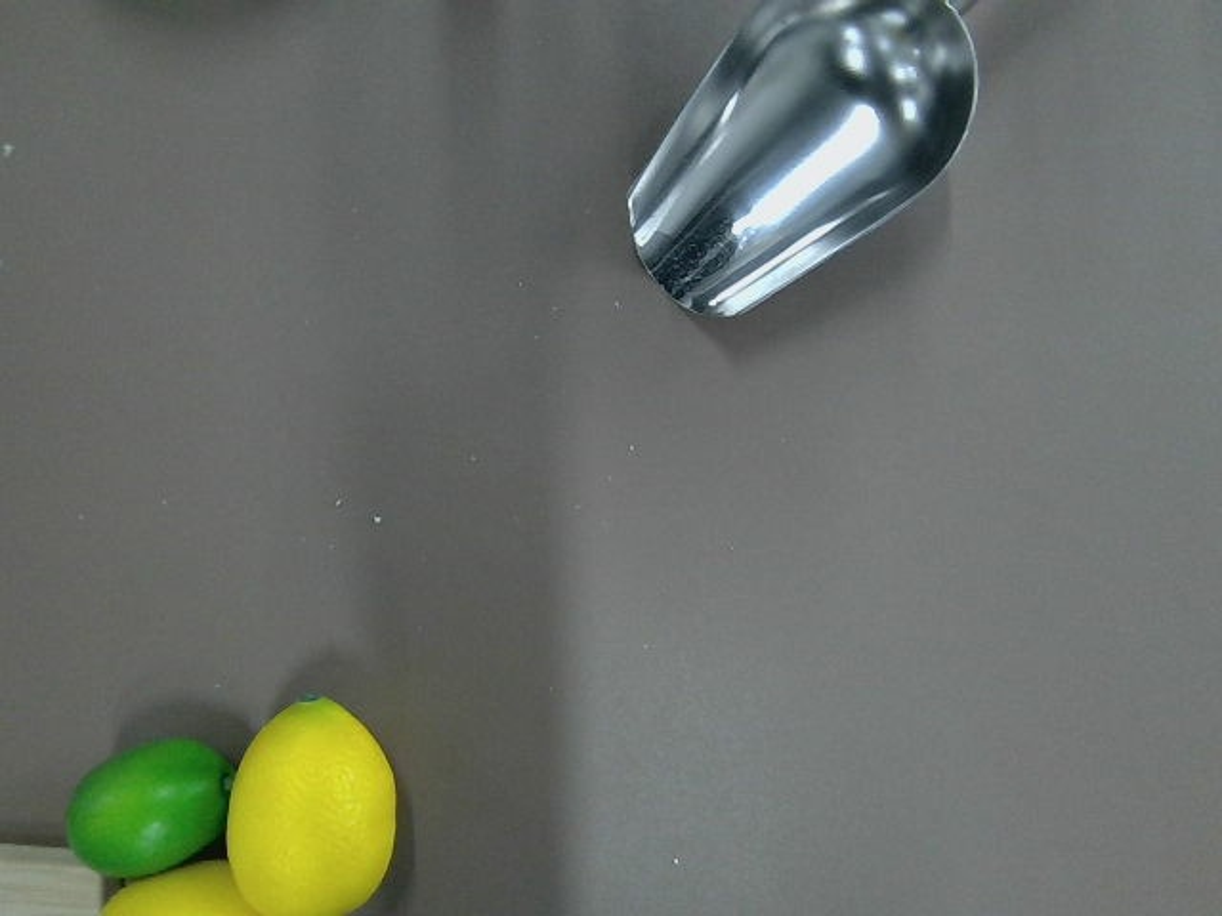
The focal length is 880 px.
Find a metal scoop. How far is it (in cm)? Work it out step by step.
Pixel: (833, 105)
Edge pixels: (713, 67), (900, 207)
Apparent span = sqrt((900 - 713)^2 + (207 - 67)^2) = 234 px
True span: about 9.2 cm
Depth = focal length * true span / apparent span = 880 * 9.2 / 234 = 34.6 cm
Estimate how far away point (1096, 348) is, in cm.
36.7
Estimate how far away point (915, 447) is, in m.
0.374
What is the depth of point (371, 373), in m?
0.394
